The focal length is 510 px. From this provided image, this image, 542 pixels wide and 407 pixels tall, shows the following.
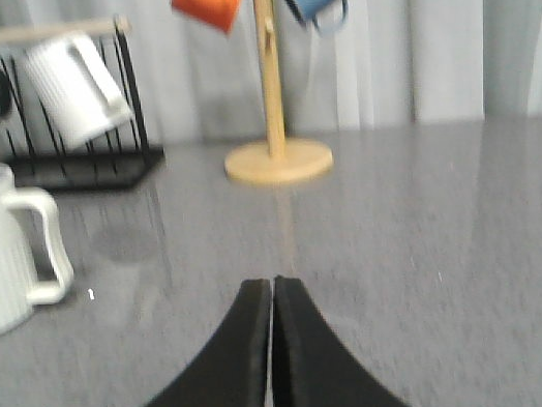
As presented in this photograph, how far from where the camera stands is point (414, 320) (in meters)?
0.32

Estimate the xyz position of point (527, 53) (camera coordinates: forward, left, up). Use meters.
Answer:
(0.686, -0.343, 0.201)

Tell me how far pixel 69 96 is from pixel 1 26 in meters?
0.32

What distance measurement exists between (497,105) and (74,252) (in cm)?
59.0

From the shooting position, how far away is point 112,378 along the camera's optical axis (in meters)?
0.29

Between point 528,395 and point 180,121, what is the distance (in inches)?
24.86

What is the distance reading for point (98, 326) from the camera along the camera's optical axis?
0.34 m

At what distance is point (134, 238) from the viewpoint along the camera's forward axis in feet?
1.54

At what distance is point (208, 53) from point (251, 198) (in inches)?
11.79

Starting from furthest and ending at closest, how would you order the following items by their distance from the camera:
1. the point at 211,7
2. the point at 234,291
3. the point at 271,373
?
the point at 211,7 > the point at 234,291 > the point at 271,373

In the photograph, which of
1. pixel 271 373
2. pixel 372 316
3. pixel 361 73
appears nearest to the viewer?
pixel 271 373

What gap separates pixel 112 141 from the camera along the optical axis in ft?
2.33

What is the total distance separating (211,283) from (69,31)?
0.39 meters

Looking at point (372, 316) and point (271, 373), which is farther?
point (372, 316)

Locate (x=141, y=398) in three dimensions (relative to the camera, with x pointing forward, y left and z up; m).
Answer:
(0.276, 0.069, -0.104)

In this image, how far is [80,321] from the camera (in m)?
0.35

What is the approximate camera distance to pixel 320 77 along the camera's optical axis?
0.73 m

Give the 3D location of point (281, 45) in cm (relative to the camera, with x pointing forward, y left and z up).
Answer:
(71.3, -1.5, 22.2)

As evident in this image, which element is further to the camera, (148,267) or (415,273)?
(148,267)

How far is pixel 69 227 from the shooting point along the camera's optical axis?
50.7cm

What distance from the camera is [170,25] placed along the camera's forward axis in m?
0.72

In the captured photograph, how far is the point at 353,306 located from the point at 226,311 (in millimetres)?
85
